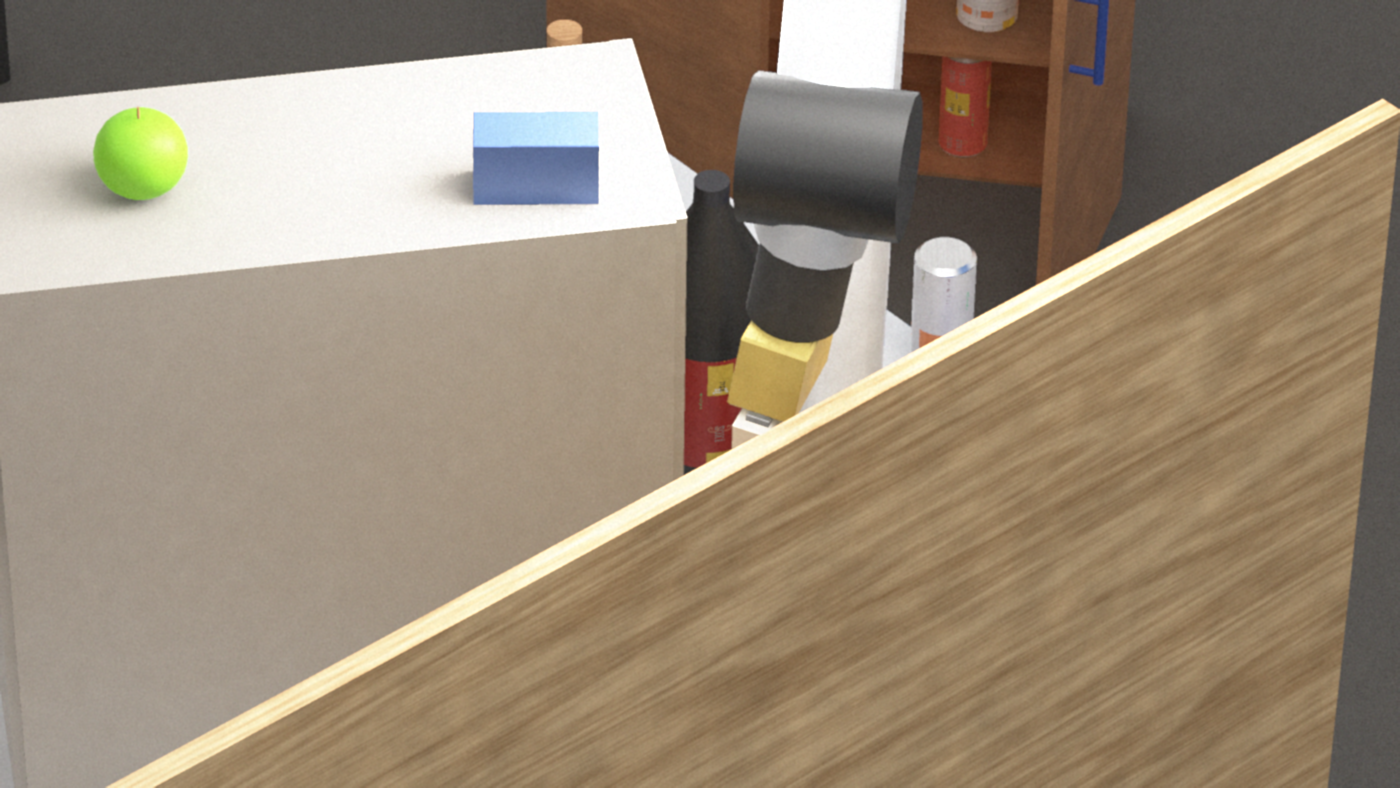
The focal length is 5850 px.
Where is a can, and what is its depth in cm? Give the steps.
Position in the image: (942, 289)
Edge pixels: (913, 294), (974, 297)
Span in the image = sqrt((974 - 913)^2 + (297 - 294)^2) = 61 px
Physical span ≈ 5.2 cm
Distance from the camera = focal length * physical span / span in the image = 5850 * 5.2 / 61 = 498.7 cm
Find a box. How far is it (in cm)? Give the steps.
Position in the image: (536, 158)
Edge pixels: (473, 158), (599, 158)
Span in the image = 599 - 473 = 126 px
Physical span ≈ 9.4 cm
Distance from the camera = focal length * physical span / span in the image = 5850 * 9.4 / 126 = 436.4 cm
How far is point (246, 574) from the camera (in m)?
4.53
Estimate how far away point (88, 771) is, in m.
4.63
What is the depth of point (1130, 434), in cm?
449.0
